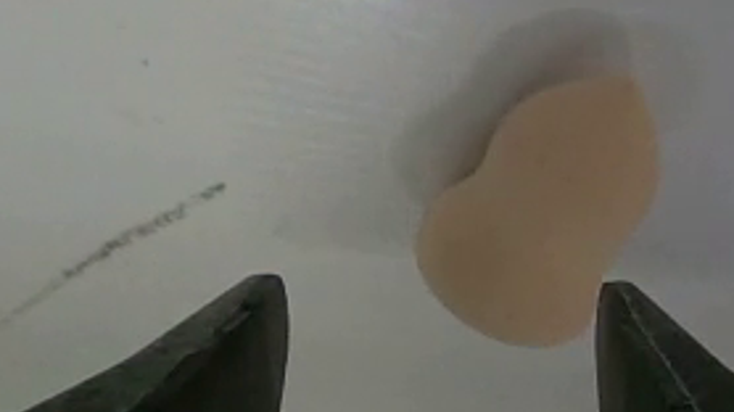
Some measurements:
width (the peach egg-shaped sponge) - 32 millimetres
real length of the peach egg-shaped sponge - 54 millimetres
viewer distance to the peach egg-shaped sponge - 193 millimetres
